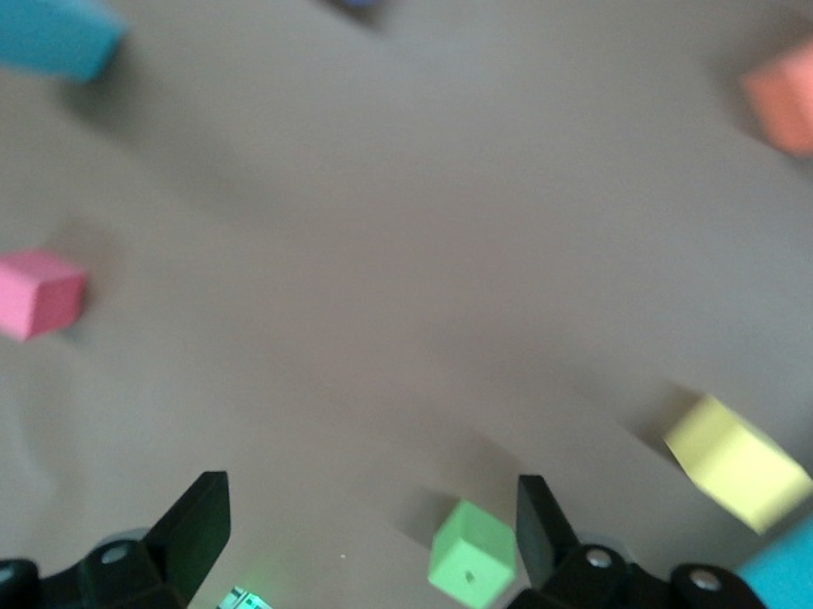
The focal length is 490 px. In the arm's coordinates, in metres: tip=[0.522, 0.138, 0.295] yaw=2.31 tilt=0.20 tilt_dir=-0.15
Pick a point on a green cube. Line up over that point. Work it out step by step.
Green cube: at (471, 548)
Going straight down, the gripper lands at: (445, 294)
Offset right in the picture ≈ 0.029 m
Offset up in the picture ≈ -0.224 m
Picture right, in the arm's axes = (cos(yaw), sin(yaw)) = (cos(2.31), sin(2.31)) = (-0.674, 0.739)
Picture up, in the arm's axes = (-sin(yaw), cos(yaw)) = (-0.739, -0.674)
Move = offset right × picture right + offset up × picture up = 0.029 × (-0.674, 0.739) + (-0.224) × (-0.739, -0.674) = (0.146, 0.172) m
Target = tip + move = (0.522, 0.138) + (0.146, 0.172) = (0.668, 0.310) m
Length of the move = √(0.146² + 0.172²) = 0.226 m
Already lined up (within 0.02 m)? 0.226 ≥ 0.02, so no
